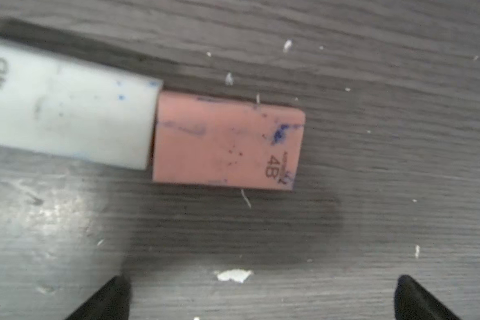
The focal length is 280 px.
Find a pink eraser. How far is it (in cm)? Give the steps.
Location: (228, 143)
Endpoints: (153, 135), (299, 155)
Apparent size = sqrt((299 - 153)^2 + (155 - 135)^2) = 147 px
Physical size: about 4.4 cm
Depth = focal length * physical size / apparent size = 280 * 4.4 / 147 = 8.4 cm
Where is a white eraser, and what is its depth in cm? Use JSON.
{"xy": [58, 102], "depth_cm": 7.3}
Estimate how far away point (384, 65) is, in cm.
9.6
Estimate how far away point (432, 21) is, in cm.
9.6
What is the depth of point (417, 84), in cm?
10.1
